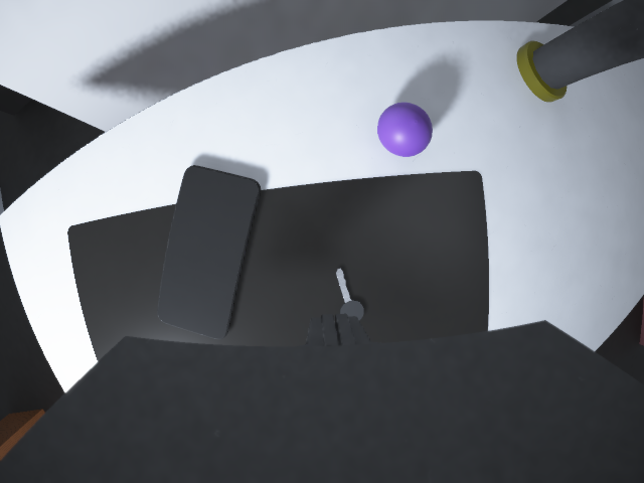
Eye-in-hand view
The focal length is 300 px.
How far is the surface at x=515, y=294 located from the ball at x=405, y=129? Give it in inches. Around 9.7 inches.
Compute the norm of the vector from the surface at x=81, y=292 to the key at x=349, y=303. Give it in inches. Roughly 11.8 inches.
From where this photo was taken, how far away is the ball at x=405, y=129? Give it in inches. The depth is 9.0 inches.
